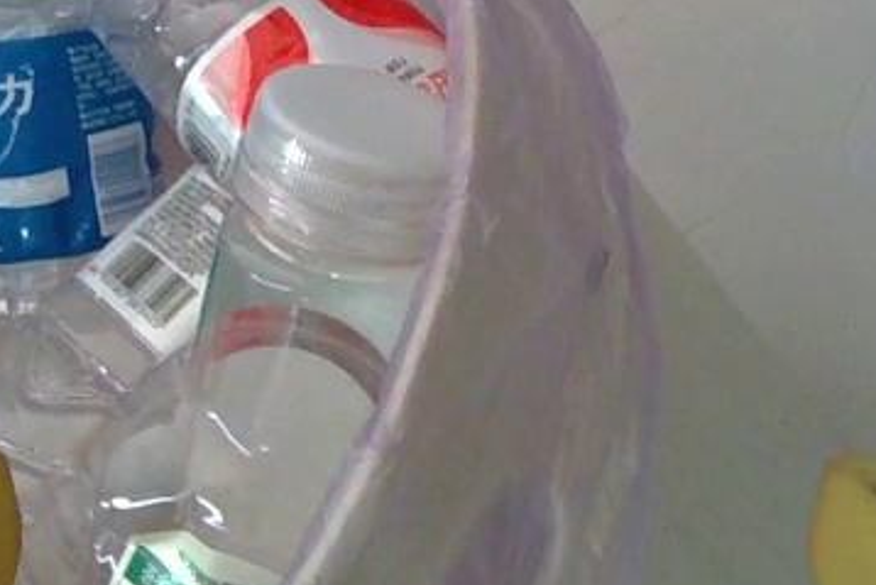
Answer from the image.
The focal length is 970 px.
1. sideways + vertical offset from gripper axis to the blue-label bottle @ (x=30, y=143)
left by 0.111 m; down by 0.050 m
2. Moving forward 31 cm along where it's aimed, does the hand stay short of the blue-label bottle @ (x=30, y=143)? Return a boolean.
false
